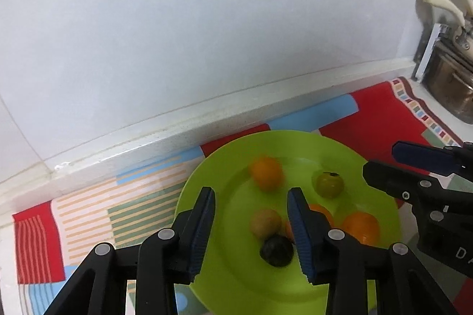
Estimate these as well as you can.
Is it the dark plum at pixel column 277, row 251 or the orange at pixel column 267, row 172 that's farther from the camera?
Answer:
orange
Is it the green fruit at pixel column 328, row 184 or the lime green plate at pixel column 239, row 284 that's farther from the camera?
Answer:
green fruit
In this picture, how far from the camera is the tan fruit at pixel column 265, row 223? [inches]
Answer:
6.8
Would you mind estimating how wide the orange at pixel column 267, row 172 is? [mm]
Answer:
31
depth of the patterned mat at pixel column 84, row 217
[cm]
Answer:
18.1
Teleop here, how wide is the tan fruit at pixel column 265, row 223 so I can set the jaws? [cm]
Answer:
2.7
